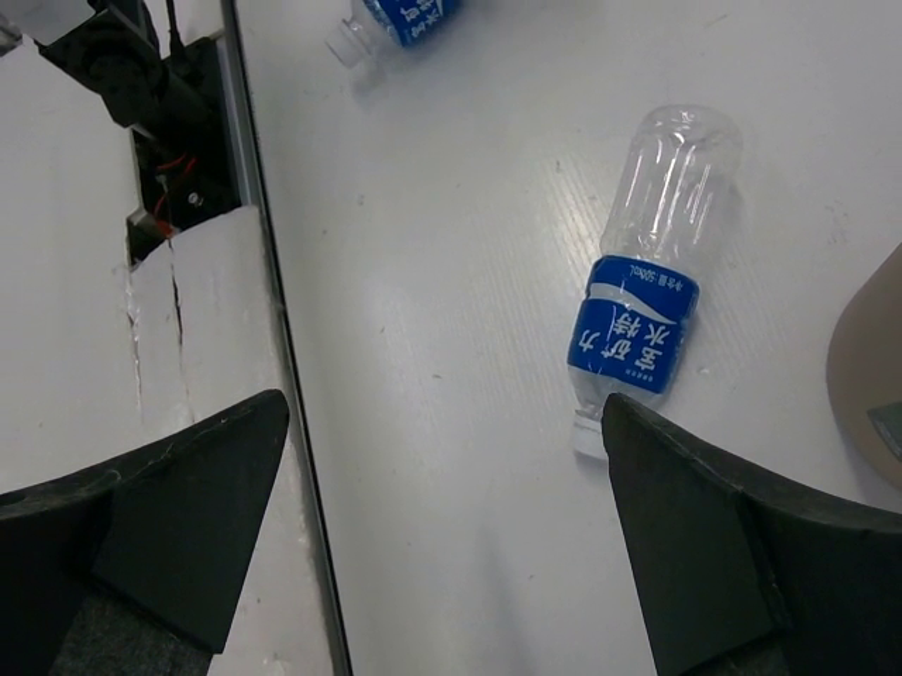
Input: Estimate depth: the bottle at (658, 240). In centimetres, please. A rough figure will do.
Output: 32 centimetres
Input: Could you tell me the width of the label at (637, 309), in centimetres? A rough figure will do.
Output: 6 centimetres
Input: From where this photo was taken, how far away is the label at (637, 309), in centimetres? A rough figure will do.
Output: 30 centimetres
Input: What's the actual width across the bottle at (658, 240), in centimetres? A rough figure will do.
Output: 6 centimetres
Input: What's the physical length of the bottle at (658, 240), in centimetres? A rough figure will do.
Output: 21 centimetres
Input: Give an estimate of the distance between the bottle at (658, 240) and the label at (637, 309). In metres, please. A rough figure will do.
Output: 0.05 metres
